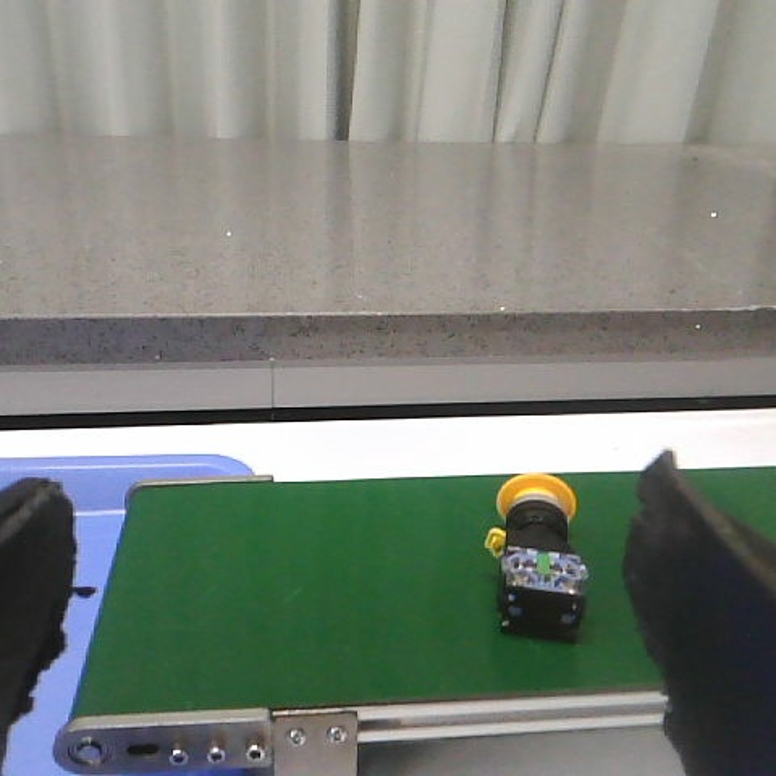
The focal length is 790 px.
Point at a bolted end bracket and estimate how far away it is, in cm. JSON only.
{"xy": [314, 742], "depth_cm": 31.7}
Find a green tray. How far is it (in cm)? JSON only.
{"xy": [262, 598], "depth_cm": 36.7}
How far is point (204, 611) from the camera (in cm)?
36.1
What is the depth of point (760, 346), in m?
0.64
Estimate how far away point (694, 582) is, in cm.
8.9
